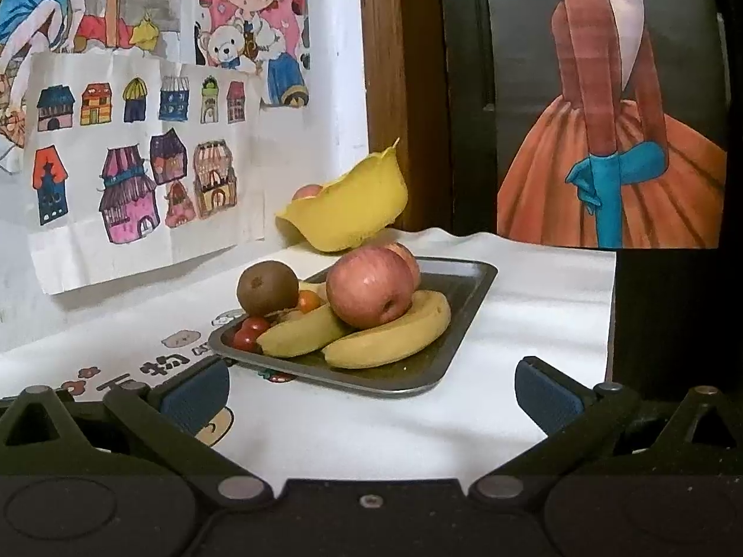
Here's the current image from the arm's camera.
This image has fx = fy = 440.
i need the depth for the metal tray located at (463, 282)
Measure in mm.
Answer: About 507 mm.
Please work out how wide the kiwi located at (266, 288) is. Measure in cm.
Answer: Approximately 6 cm.
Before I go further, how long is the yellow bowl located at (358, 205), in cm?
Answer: I'd put the yellow bowl located at (358, 205) at 17 cm.
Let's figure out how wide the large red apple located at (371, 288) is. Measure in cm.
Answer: Best guess: 7 cm.
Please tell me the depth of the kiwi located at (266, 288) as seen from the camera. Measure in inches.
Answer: Maybe 15 in.
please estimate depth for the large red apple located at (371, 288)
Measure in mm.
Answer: Maybe 330 mm.
